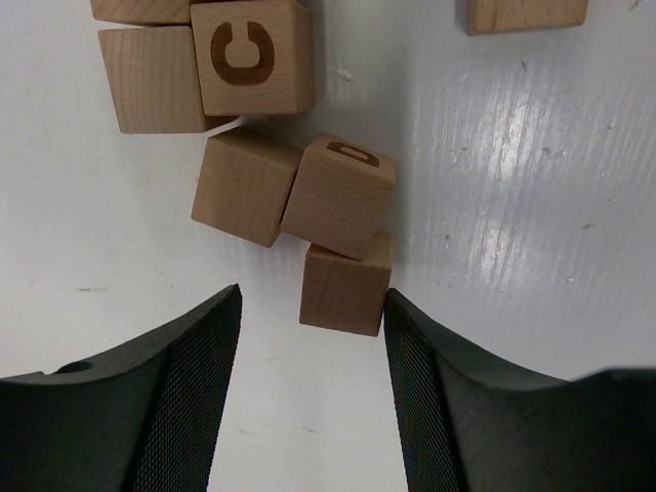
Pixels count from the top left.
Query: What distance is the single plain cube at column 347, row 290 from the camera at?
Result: Somewhere near 5.5 inches.
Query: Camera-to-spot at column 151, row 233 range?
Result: About 7.0 inches from the camera.
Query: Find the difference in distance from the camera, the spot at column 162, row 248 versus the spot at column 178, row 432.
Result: I'd say 3.5 inches.
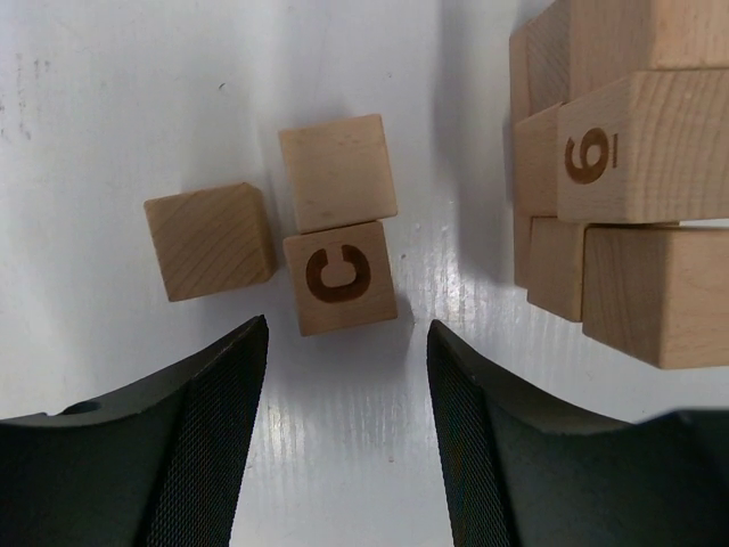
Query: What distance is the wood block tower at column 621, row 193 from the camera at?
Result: Somewhere near 3.7 inches.
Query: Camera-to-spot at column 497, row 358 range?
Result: About 6.7 inches from the camera.
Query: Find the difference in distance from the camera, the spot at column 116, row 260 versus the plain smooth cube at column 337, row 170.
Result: I'd say 1.0 inches.
